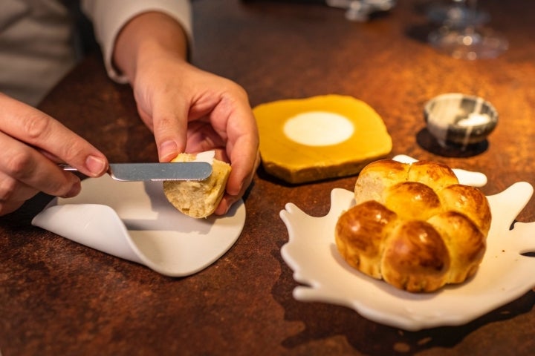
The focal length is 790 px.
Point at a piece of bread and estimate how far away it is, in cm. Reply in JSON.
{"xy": [414, 226], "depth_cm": 55.1}
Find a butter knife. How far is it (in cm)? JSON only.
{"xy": [156, 170], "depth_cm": 61.4}
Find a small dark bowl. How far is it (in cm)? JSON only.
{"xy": [459, 119], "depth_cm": 76.0}
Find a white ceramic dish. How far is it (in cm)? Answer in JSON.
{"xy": [142, 225], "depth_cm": 64.2}
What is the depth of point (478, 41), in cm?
98.4
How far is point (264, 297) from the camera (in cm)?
59.1
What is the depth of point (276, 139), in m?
0.739
